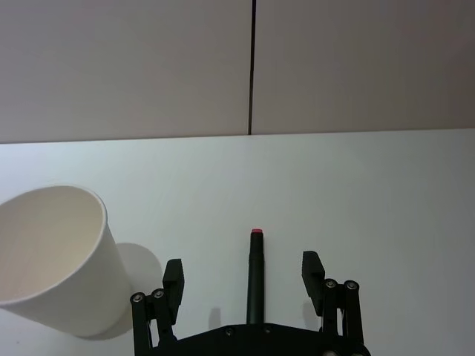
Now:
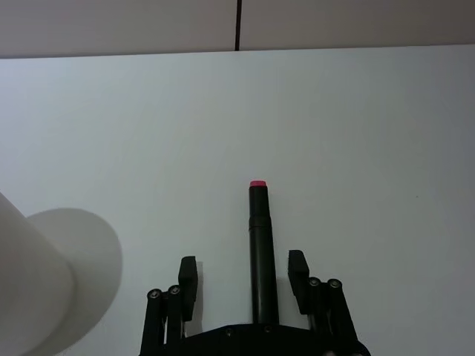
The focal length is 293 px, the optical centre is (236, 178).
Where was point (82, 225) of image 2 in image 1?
[138, 259]
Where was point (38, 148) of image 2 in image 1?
[113, 208]
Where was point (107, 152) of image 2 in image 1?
[158, 212]
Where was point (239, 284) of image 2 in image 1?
[238, 305]
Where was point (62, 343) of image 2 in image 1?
[121, 333]
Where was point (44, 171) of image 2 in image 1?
[116, 223]
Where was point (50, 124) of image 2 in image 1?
[121, 193]
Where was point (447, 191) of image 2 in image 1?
[396, 250]
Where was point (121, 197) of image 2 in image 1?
[164, 242]
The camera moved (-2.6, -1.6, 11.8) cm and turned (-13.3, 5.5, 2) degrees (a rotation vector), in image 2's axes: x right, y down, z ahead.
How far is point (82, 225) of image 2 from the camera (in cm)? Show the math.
Same point in image 1: (138, 259)
Lens distortion: small
Corrected for the turn = (138, 259) rotated by (13.3, -5.5, -2) degrees = (112, 194)
Parallax in y = 194 - 225 = -31 px
Pixels from centre = 194 - 178 = 16 px
Depth = (focal length * move down - pixels from centre * move ahead) / parallax = (293 * (-1.6) - 16 * 11.8) / (-31) = (-468.8 - 188.8) / (-31) = -657.6 / (-31) = 21.2 cm
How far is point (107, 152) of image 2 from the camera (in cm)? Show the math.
Same point in image 1: (158, 212)
Lens distortion: small
Corrected for the turn = (158, 212) rotated by (13.3, -5.5, -2) degrees = (127, 147)
Parallax in x = 127 - 107 = 20 px
Pixels from centre = 127 - 236 = -109 px
Depth = (focal length * move right - pixels from centre * move ahead) / parallax = (293 * (-2.6) - (-109) * 11.8) / 20 = (-761.8 - (-1286.2)) / 20 = 524.4 / 20 = 26.2 cm
